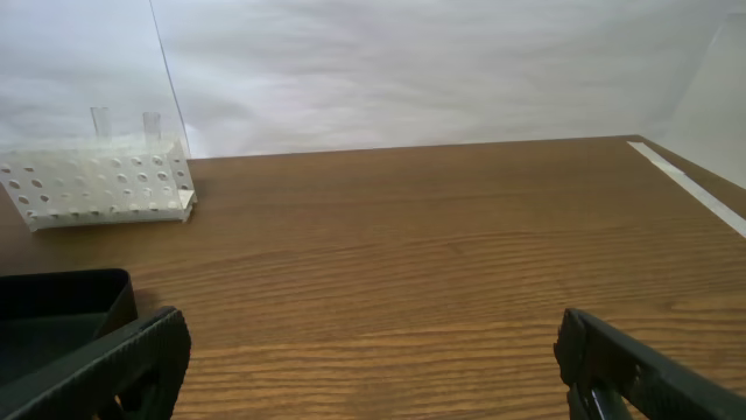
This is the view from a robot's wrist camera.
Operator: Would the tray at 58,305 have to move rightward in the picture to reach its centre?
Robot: Yes.
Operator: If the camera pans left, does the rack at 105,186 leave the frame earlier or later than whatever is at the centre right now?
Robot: Later.
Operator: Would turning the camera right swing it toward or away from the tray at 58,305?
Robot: Away from.
